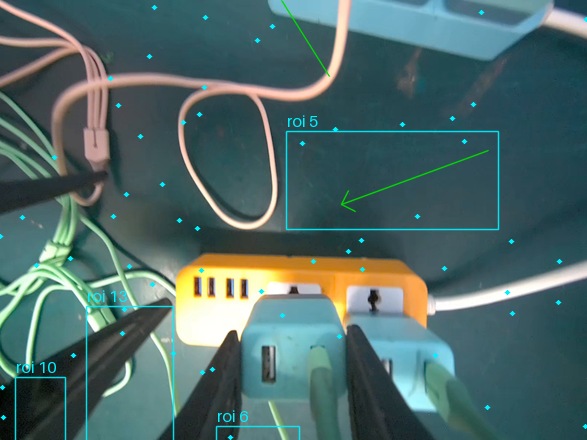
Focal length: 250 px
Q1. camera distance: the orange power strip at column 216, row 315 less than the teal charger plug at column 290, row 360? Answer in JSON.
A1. {"result": false}

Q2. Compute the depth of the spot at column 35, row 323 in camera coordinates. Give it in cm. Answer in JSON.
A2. {"result_cm": 21.0}

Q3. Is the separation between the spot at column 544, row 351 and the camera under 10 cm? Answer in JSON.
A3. {"result": false}

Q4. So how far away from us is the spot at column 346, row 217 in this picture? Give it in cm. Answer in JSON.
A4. {"result_cm": 18.3}

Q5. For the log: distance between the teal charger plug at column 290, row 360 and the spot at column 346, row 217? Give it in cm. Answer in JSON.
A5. {"result_cm": 11.3}

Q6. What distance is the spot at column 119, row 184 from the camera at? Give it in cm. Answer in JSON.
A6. {"result_cm": 19.1}

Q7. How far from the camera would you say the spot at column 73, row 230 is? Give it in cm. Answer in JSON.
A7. {"result_cm": 19.3}

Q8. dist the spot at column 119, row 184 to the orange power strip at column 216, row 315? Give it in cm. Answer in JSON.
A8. {"result_cm": 12.9}

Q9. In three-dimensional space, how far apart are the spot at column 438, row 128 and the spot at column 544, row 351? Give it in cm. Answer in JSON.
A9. {"result_cm": 16.8}

